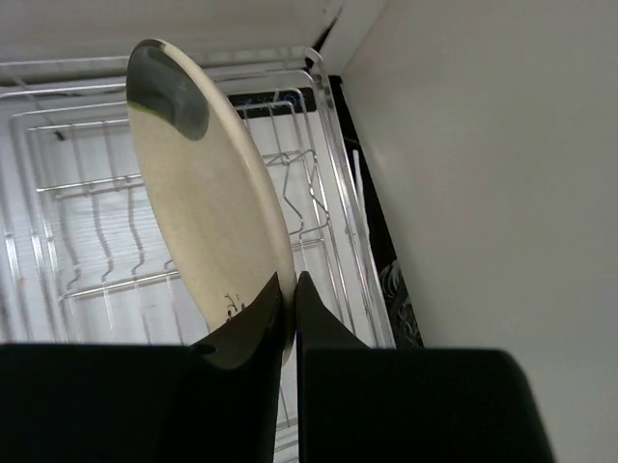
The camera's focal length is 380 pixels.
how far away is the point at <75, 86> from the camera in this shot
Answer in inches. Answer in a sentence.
Measured from the camera, the point at <75, 86> is 16.0 in away.
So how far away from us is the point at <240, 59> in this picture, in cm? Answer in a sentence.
Relative to the camera, the point at <240, 59> sits at a depth of 45.1 cm.
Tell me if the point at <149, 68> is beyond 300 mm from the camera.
no
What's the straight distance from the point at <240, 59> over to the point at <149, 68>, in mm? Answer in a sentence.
The point at <240, 59> and the point at <149, 68> are 325 mm apart.
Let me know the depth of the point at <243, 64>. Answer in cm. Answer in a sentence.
From the lens, the point at <243, 64> is about 46.0 cm away.
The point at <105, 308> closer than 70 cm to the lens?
yes
